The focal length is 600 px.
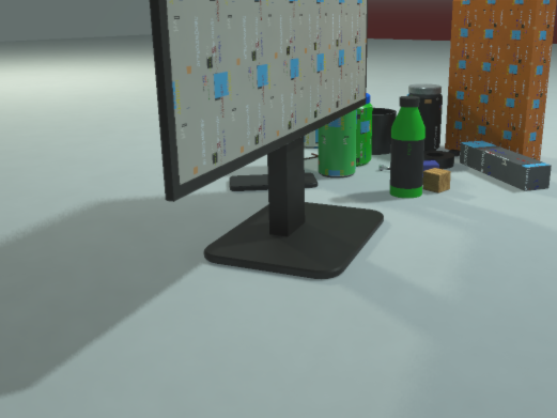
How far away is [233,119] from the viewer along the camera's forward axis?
55.8cm

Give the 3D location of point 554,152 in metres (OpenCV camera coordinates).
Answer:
(0.557, -0.114, 1.166)

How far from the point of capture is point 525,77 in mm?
1015

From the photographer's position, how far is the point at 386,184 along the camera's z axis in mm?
977

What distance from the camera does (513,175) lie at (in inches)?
37.18

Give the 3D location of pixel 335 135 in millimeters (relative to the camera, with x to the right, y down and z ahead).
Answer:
(94, -123, 992)

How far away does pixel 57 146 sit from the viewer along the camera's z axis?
129.3 cm

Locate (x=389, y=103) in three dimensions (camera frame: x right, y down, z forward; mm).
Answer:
(340, -325, 1811)

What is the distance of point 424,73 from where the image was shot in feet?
8.668

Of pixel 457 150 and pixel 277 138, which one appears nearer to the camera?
pixel 277 138

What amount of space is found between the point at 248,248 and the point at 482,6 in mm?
685

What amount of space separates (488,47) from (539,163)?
0.266 metres

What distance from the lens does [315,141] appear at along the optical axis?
4.023 ft

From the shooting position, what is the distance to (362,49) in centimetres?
90.2

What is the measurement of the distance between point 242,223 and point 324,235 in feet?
0.377

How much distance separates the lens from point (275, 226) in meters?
0.741

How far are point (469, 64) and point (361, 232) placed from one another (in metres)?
0.548

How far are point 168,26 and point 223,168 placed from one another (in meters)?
0.146

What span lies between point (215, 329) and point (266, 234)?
0.700 feet
